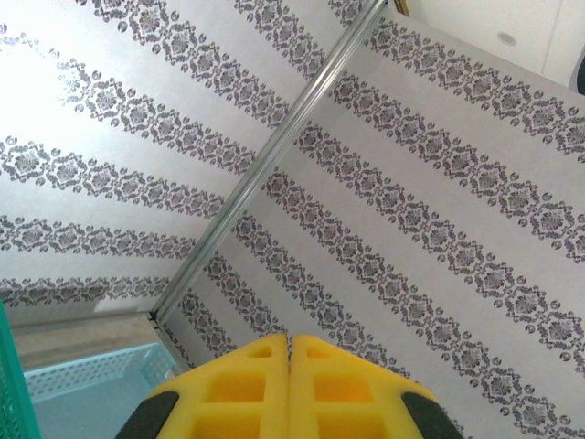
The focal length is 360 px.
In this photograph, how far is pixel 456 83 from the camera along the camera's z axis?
68.7 centimetres

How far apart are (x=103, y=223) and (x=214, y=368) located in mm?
707

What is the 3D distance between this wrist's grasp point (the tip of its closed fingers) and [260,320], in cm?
78.7

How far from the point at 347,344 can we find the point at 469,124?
0.491 m

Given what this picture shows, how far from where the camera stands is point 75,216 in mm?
639

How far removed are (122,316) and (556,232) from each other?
0.927m

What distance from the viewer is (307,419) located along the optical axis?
0.188 ft

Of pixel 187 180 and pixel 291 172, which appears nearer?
pixel 187 180

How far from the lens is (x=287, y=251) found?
837 millimetres

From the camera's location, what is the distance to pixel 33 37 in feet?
1.438

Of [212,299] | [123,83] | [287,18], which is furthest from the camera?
[212,299]

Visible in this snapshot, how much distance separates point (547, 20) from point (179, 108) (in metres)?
0.691

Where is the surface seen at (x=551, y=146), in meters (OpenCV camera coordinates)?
(0.449, -0.128, 0.602)

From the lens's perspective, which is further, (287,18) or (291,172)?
(291,172)

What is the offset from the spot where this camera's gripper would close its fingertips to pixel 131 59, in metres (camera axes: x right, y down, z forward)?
(-0.233, -0.277, 0.439)

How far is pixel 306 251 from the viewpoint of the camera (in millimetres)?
813

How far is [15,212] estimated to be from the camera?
1.840 feet

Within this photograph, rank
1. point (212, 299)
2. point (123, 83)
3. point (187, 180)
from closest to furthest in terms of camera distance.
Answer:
point (123, 83) → point (187, 180) → point (212, 299)

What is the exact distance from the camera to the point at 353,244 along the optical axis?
2.498 ft

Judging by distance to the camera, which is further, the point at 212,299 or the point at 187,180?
the point at 212,299

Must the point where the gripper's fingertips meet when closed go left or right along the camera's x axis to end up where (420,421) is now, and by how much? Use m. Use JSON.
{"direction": "right", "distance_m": 0.020}

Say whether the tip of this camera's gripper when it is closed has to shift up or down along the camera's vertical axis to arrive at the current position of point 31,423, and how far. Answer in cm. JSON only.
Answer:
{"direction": "down", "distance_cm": 22.8}

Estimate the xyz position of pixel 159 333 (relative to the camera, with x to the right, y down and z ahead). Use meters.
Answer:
(-0.337, 0.294, 0.950)

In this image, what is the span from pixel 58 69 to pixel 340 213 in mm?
554

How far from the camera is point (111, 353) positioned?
661 mm

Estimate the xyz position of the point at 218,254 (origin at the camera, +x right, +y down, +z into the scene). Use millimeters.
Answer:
(-175, 83, 933)

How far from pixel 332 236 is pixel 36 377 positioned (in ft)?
1.909
